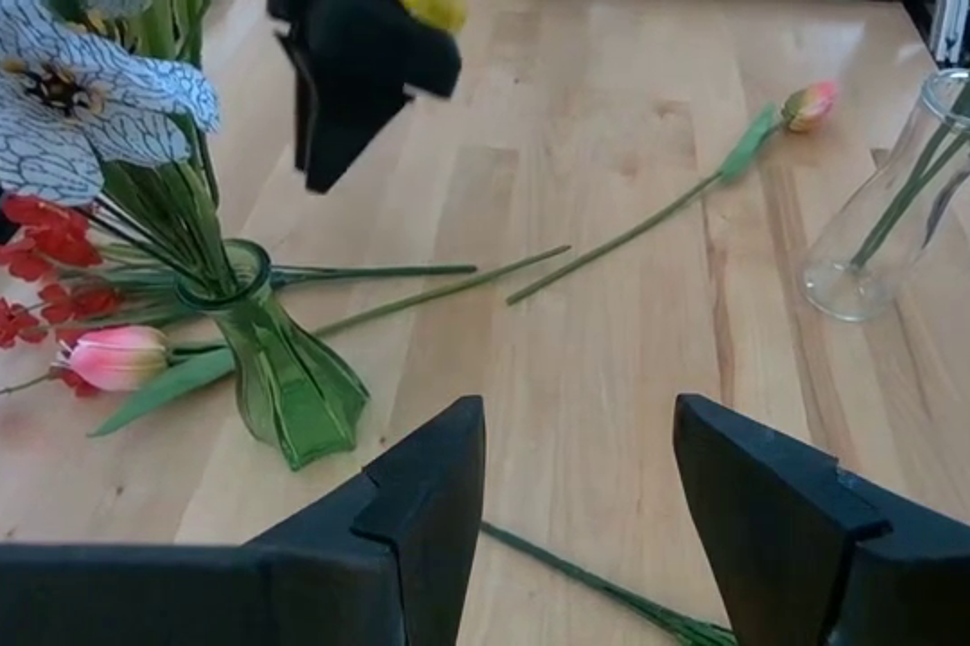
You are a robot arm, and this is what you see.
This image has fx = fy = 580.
1. How long is the pink tulip near (117, 356), measured along its longest visible side (centimeters)? Format: JSON
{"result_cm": 5.8}
2. narrower than 8 cm, the pink tulip near (117, 356)? Format: JSON
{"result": true}
3. What's the depth of the green vase near (300, 393) in this frame (centimeters)? Format: JSON
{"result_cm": 28.7}
4. What's the z-distance of the pink tulip near (117, 356) from the camera (centimeters)? Format: JSON
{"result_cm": 31.3}
5. Could you tell me how far apart the pink tulip near (117, 356) and the green vase near (300, 393) really are (centimeters)? Format: JSON
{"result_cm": 11.4}
